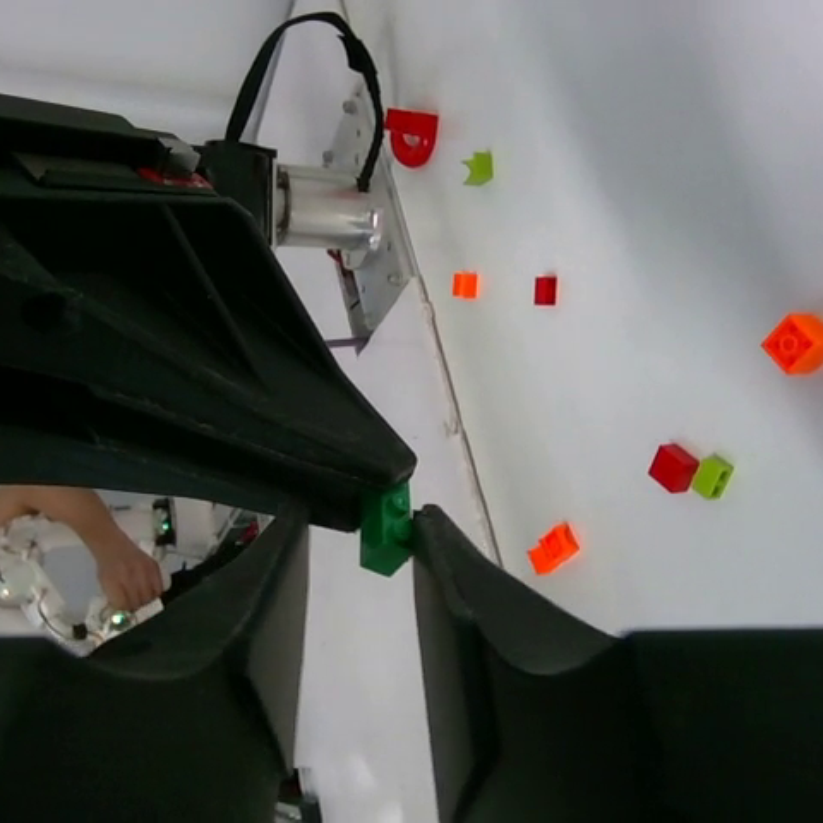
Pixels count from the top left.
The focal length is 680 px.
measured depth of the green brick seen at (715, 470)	27.8 centimetres
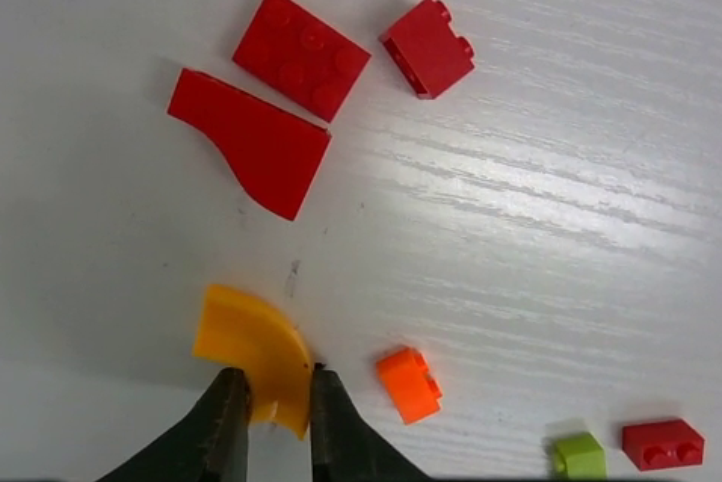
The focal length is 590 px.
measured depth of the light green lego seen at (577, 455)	15.1 centimetres
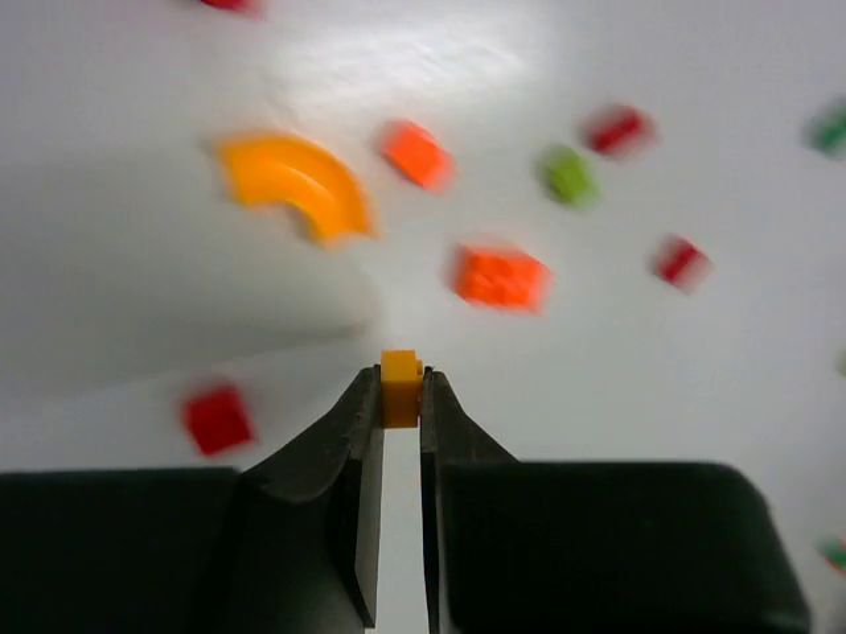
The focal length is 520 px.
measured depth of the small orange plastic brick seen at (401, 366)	14.2 centimetres
